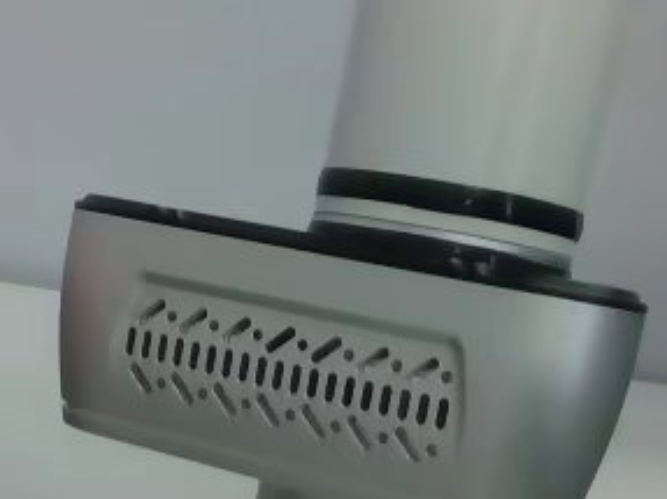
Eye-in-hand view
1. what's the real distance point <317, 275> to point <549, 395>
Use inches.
About 2.0 in.
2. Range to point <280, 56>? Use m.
The depth is 0.877 m.
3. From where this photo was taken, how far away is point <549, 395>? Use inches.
I'd estimate 10.7 in.
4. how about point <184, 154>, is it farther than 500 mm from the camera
yes
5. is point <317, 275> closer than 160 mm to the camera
no
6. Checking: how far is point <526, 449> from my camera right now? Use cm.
Depth: 27.3 cm.
